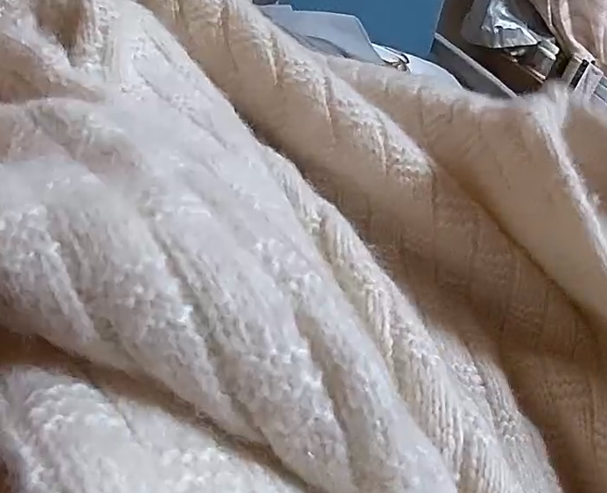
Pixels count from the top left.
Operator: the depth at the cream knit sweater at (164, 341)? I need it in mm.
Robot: 92 millimeters
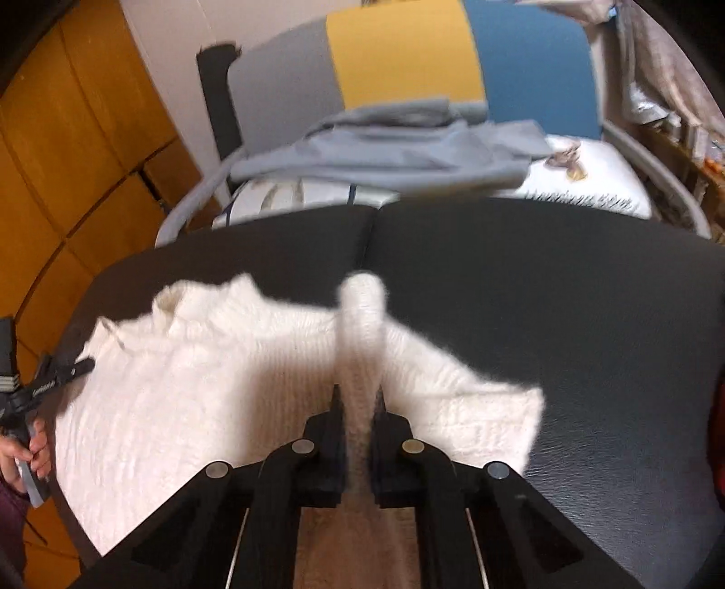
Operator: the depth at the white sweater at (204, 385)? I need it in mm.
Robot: 190 millimeters
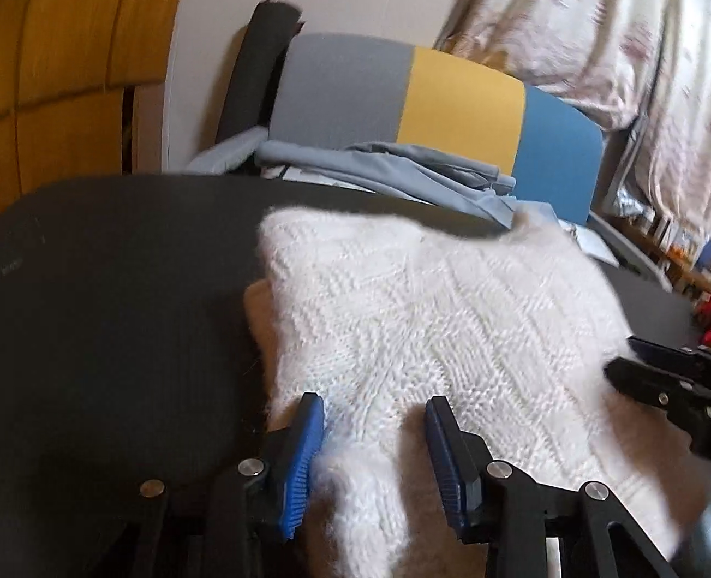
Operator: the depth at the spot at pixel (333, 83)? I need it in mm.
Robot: 907 millimeters
